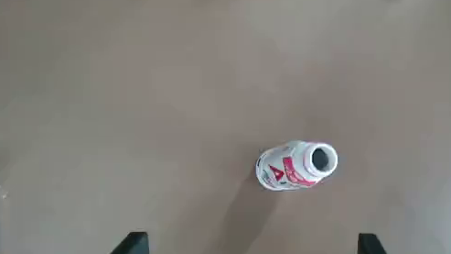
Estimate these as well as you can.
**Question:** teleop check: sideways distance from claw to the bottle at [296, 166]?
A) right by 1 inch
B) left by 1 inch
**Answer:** A

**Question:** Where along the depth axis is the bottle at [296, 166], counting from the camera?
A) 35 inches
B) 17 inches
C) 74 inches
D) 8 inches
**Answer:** B

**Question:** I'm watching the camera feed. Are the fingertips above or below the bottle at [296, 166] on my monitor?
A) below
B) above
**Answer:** A

